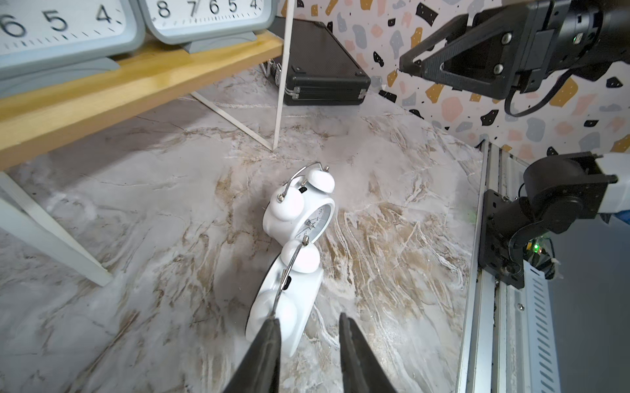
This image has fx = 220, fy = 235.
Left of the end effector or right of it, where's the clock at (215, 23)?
Left, that's it.
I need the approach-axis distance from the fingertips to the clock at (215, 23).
0.206m from the fingertips.
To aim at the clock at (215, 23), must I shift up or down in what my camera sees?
That's a move up.
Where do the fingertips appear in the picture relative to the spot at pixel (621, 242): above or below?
In the picture, the fingertips are below the spot at pixel (621, 242).
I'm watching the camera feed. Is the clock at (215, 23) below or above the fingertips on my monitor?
In the photo, the clock at (215, 23) is above the fingertips.
